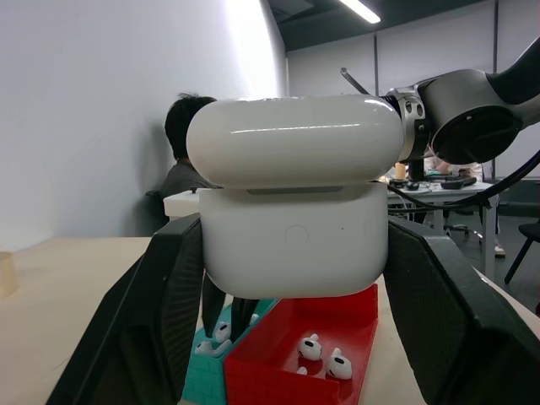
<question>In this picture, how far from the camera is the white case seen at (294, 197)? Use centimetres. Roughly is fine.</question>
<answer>8 cm</answer>
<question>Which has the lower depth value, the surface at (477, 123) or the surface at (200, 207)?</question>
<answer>the surface at (200, 207)</answer>
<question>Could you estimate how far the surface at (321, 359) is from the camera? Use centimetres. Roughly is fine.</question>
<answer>25 cm</answer>
